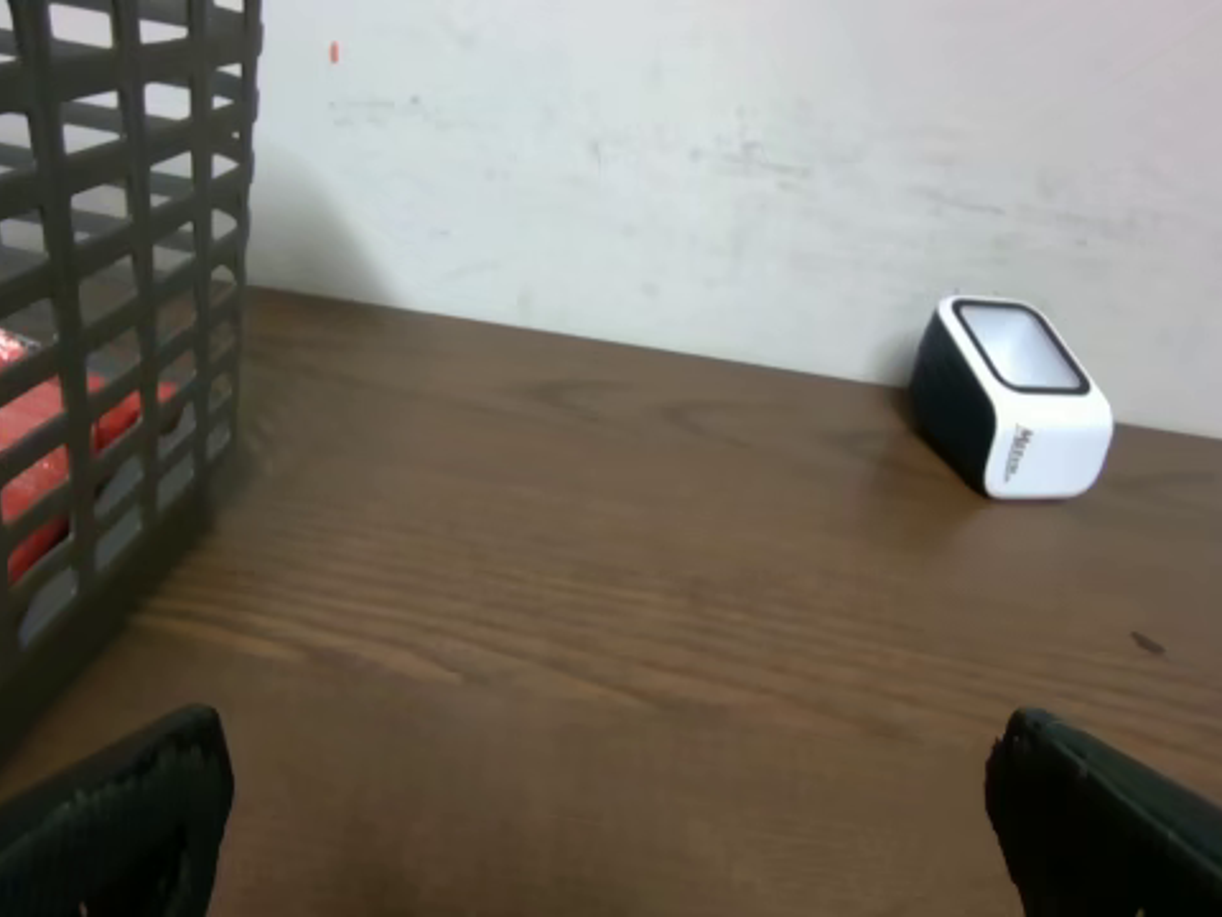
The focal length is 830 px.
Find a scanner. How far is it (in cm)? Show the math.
Location: (1011, 401)
Edges: (929, 323), (1091, 485)
Size in the image = sqrt((1091 - 929)**2 + (485 - 323)**2) = 229 px
True size ~ 13.7 cm
Depth = focal length * true size / size in the image = 830 * 13.7 / 229 = 49.7 cm
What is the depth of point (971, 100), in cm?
51.1
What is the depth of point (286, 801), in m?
0.262
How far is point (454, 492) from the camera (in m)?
0.416
